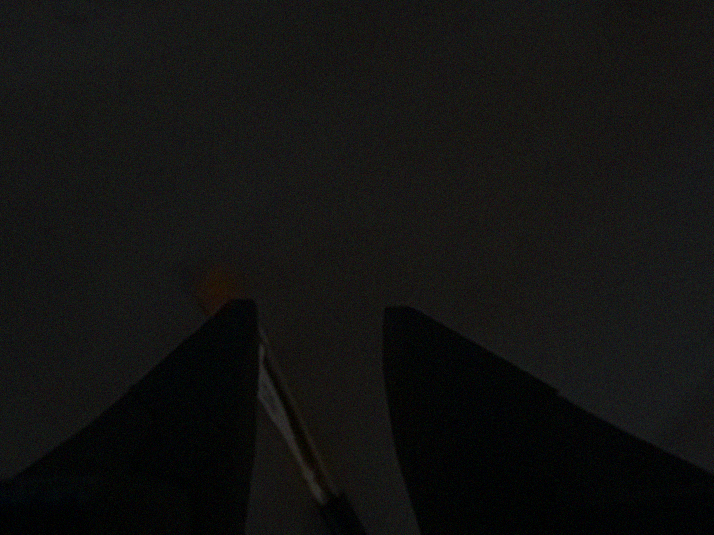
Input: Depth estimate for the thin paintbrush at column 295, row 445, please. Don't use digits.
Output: Five inches.
